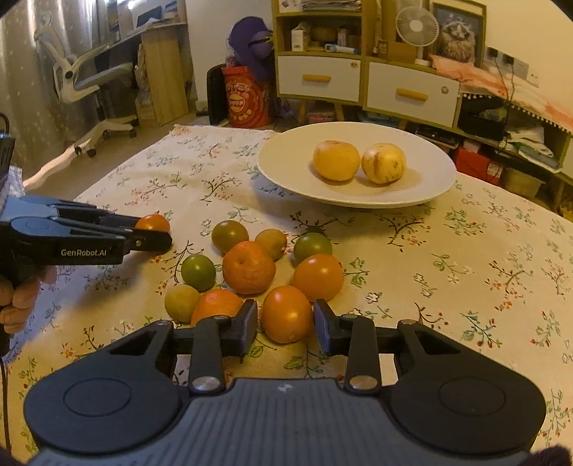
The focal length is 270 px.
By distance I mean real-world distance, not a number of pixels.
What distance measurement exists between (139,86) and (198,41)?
47.9cm

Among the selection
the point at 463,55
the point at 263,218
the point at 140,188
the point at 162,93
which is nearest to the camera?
the point at 263,218

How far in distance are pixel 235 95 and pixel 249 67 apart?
0.17m

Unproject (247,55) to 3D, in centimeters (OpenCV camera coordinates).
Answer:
(-17.2, -88.0, 100.9)

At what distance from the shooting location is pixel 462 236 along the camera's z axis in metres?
0.22

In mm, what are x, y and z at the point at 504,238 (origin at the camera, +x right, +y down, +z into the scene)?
(232, -5, 210)

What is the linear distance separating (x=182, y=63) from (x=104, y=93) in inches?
24.16

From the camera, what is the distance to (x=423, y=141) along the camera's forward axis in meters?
0.28

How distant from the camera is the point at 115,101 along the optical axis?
154.3 centimetres

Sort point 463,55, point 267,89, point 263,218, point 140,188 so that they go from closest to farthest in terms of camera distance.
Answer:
point 263,218 < point 140,188 < point 463,55 < point 267,89

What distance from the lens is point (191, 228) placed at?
0.25m

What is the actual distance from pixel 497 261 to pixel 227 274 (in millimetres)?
240

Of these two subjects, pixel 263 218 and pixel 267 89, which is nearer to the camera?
pixel 263 218

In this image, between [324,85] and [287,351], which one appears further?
[324,85]

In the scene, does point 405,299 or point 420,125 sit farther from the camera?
point 420,125

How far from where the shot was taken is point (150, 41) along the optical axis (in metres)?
1.13

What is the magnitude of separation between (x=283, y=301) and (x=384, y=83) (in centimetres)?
101.2

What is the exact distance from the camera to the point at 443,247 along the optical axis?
0.685ft

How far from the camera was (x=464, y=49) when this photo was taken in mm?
717

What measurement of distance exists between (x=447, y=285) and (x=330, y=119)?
1085 mm

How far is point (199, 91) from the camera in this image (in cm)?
154.9

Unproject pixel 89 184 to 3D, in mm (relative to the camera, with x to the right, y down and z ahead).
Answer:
(-1004, -308, 1078)

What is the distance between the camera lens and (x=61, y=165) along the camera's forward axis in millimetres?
1349
